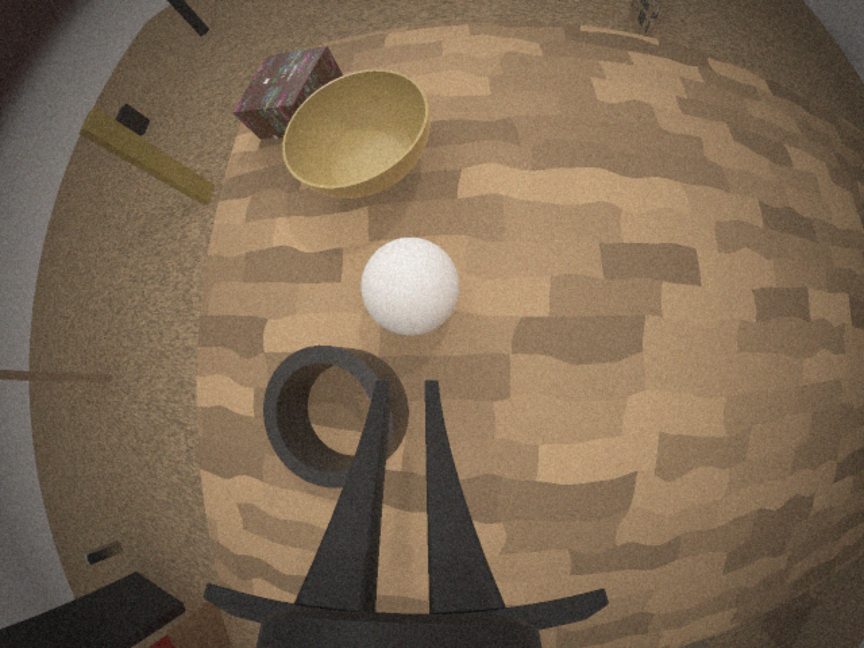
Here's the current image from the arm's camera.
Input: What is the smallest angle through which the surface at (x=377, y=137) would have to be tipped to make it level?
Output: 0 degrees
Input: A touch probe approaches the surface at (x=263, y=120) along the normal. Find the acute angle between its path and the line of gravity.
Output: 90 degrees
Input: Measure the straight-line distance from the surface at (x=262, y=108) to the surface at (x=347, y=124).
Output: 3.4 inches
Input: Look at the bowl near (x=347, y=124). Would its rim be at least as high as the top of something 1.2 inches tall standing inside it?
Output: yep
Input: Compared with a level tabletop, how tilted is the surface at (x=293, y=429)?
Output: 90 degrees
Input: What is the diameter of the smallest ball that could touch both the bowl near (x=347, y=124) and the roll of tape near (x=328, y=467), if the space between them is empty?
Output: 4.4 inches
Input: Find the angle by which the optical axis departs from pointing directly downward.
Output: 11 degrees
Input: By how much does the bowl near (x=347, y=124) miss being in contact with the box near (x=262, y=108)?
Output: 0.4 inches
